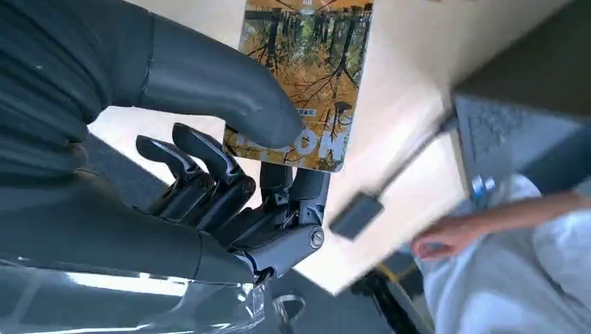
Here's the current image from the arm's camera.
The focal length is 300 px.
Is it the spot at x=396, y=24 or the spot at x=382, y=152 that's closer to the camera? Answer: Closer: the spot at x=396, y=24
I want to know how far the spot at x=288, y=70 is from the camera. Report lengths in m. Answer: Maybe 0.124 m.
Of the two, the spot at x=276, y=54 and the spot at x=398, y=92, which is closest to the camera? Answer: The spot at x=276, y=54.
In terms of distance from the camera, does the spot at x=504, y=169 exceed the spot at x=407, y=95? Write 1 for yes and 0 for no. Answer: 1
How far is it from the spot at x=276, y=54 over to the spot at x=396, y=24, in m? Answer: roughly 0.207 m
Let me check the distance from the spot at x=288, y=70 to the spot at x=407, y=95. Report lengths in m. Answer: Somewhere around 0.251 m.
